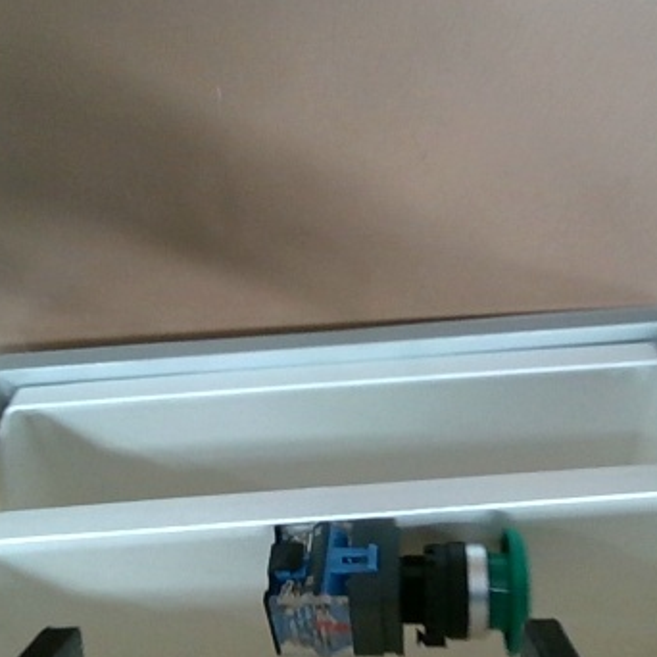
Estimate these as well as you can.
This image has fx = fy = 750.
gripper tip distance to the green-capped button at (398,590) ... 58 millimetres.
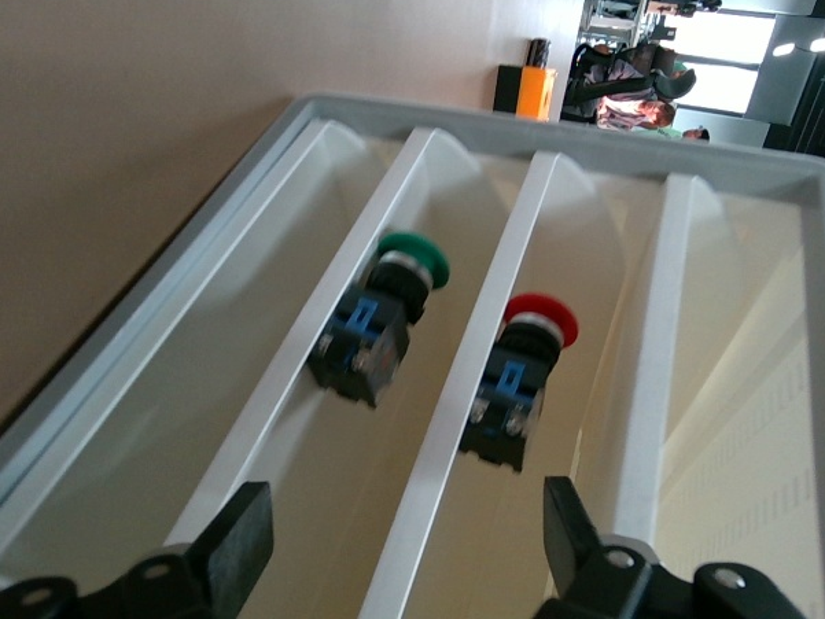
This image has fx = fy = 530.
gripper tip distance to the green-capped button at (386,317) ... 83 millimetres.
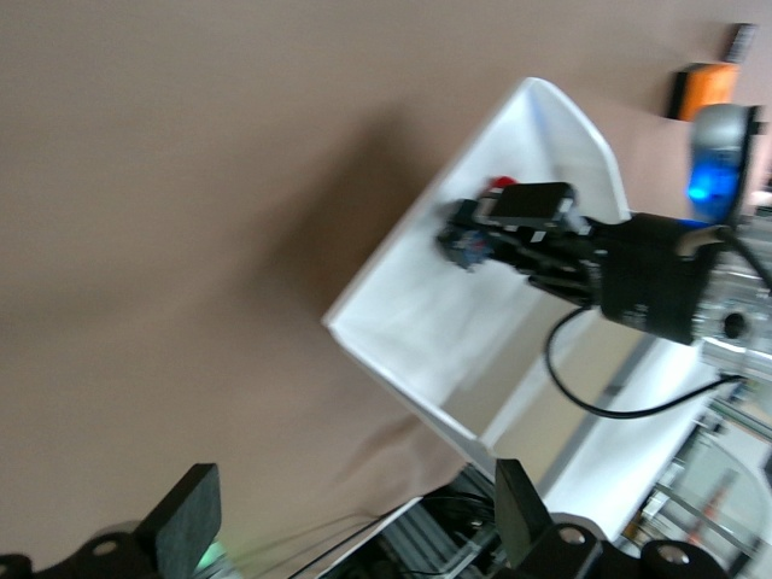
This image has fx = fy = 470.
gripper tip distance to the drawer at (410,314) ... 273 millimetres.
